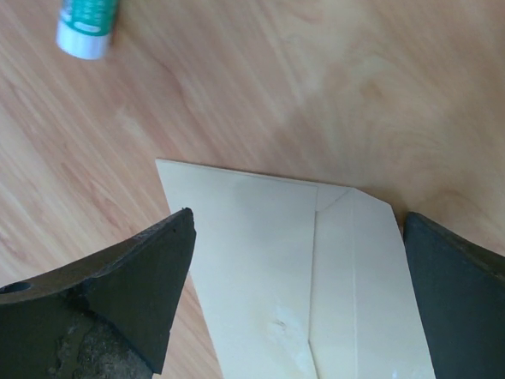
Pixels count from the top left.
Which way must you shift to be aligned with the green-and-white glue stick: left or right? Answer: left
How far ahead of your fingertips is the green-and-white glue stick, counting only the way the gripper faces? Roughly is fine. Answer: 6 centimeters
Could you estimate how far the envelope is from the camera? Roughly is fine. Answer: 19 centimeters
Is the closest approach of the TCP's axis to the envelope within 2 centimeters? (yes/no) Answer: no
